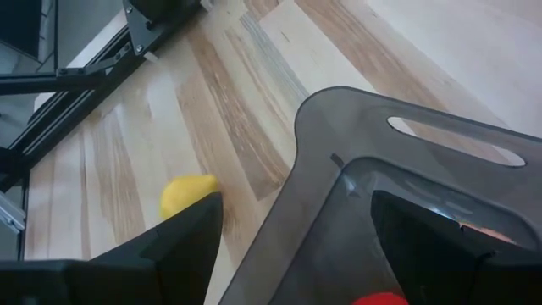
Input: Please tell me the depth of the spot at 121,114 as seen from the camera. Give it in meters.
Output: 0.382 meters from the camera.
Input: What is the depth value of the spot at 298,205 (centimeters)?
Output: Roughly 21.7 centimeters from the viewpoint.
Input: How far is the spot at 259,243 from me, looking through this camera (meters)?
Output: Its depth is about 0.222 meters.
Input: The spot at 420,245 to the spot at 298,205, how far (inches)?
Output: I'd say 5.6 inches.
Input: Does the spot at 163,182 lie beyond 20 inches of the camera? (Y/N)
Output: N
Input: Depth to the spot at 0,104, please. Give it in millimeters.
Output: Approximately 3045 millimeters.
